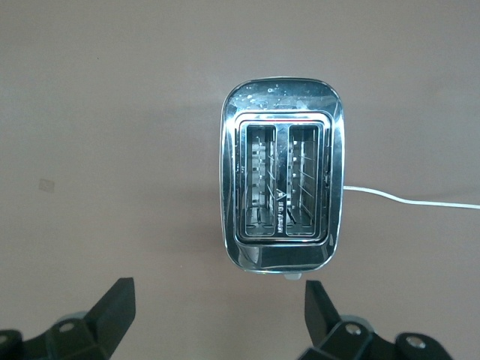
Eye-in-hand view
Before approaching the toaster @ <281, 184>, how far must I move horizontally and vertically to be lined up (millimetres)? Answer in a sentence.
I'd say 62 mm to the right and 32 mm up.
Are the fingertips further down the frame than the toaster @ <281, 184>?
Yes.
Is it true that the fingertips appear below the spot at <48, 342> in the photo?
No.
